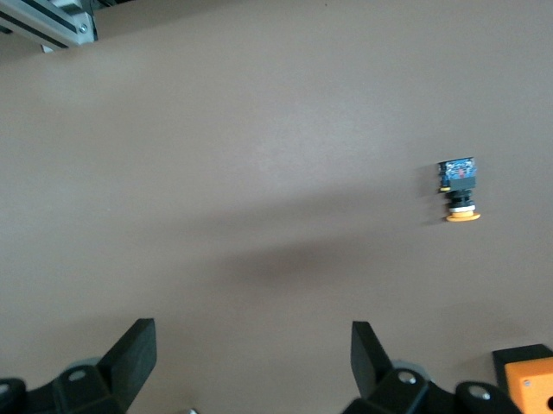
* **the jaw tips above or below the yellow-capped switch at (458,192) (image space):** Below
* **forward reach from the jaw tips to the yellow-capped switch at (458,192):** 27 cm
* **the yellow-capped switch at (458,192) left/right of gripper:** Right
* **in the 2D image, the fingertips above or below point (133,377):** Above
